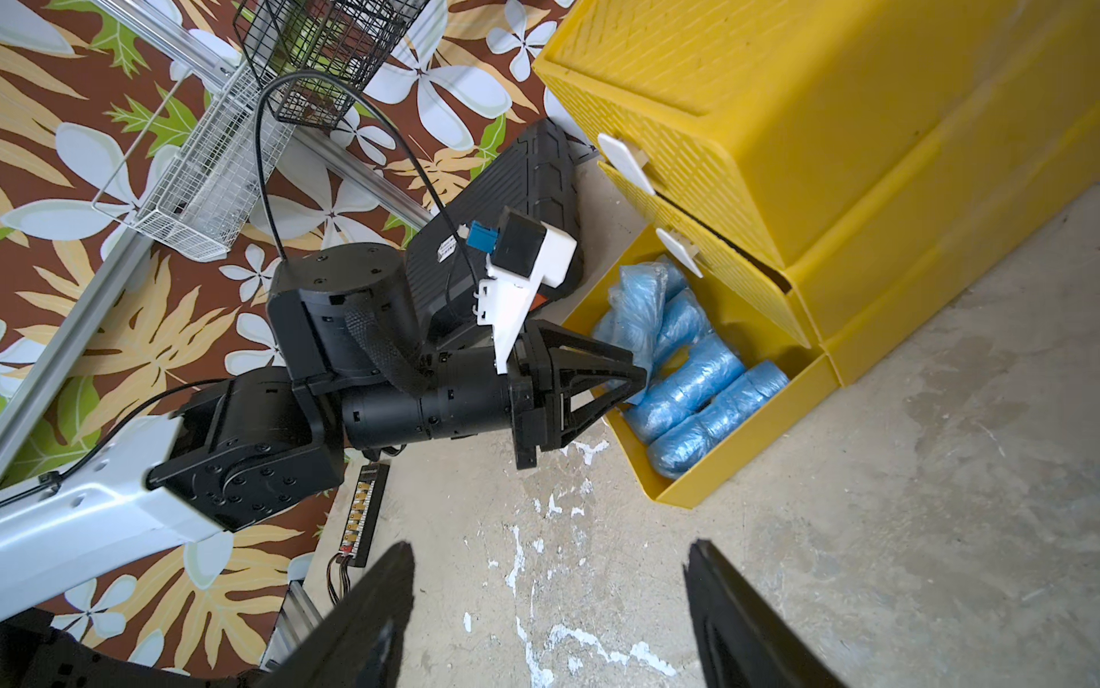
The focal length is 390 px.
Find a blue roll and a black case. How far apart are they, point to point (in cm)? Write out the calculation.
Blue roll: at (682, 448), depth ≈ 28.1 cm
Black case: at (525, 182), depth ≈ 51.7 cm
Difference across the image ≈ 30.0 cm
Depth difference = 51.7 - 28.1 = 23.6 cm
Distance = √(difference across the image² + depth difference²) = √(30.0² + 23.6²) = 38.2 cm
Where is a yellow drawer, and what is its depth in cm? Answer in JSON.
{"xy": [773, 101], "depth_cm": 11.3}
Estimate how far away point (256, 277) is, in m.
0.692
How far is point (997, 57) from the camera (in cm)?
12.9
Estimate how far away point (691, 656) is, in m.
0.264
